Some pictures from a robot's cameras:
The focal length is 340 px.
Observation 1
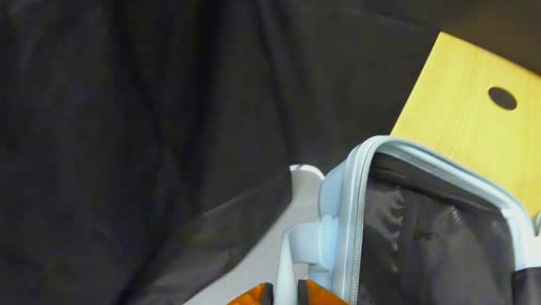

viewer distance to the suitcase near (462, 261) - 246 mm.
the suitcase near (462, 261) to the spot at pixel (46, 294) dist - 592 mm.
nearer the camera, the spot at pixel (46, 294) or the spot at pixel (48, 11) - The spot at pixel (48, 11).
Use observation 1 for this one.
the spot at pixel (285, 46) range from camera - 717 mm.
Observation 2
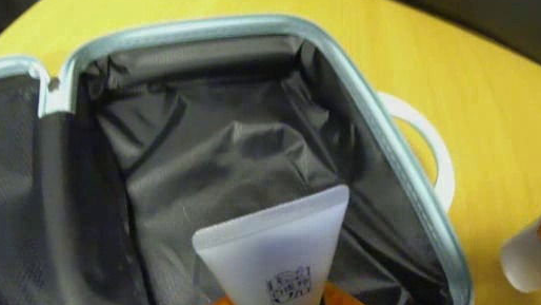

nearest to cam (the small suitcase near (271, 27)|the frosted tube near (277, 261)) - The frosted tube.
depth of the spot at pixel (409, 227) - 212 mm.
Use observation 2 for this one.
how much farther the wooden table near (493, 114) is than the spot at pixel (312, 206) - 305 mm.
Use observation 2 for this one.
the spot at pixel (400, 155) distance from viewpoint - 224 mm.
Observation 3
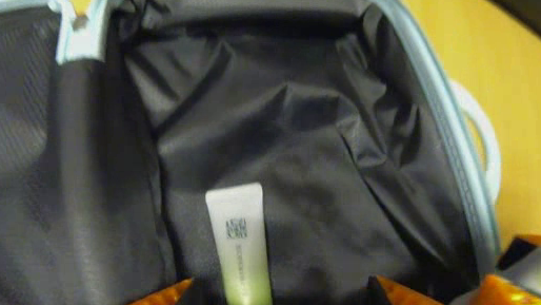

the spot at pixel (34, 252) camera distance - 131 mm.
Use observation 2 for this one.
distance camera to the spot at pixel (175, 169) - 232 mm.
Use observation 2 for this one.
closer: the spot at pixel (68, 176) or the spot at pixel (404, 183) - The spot at pixel (68, 176).
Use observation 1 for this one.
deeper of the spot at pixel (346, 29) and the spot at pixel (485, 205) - The spot at pixel (346, 29).
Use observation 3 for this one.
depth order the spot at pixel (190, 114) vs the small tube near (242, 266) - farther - The spot at pixel (190, 114).
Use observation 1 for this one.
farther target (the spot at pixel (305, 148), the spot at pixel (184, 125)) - The spot at pixel (305, 148).
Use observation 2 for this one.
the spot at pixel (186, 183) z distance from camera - 229 mm.
